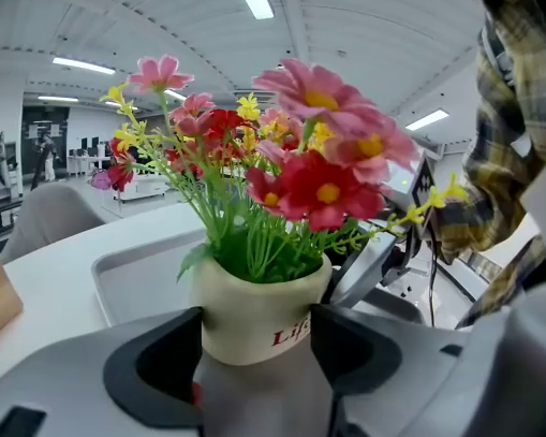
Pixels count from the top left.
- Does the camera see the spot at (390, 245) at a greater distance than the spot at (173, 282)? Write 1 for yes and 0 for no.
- 0
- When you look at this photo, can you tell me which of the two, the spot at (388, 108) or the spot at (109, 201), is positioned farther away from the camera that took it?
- The spot at (388, 108)
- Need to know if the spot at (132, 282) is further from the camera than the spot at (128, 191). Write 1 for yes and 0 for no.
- 0
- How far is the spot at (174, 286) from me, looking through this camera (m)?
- 0.194 m
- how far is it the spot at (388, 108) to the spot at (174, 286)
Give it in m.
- 4.614 m
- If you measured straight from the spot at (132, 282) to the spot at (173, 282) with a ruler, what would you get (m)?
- 0.062 m
